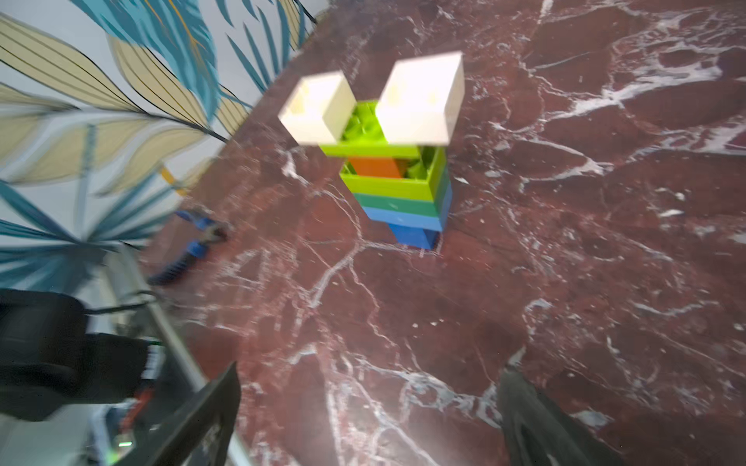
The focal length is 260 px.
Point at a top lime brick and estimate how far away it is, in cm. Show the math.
Location: (361, 141)
Edge pixels: (370, 157), (371, 100)
Size in pixels = sqrt((371 - 370)**2 + (157 - 100)**2) = 57 px
Actual size ~ 3.3 cm
Depth = focal length * actual size / size in pixels = 260 * 3.3 / 57 = 15.1 cm
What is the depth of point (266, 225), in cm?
35.4
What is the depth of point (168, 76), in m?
0.493
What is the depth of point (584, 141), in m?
0.225
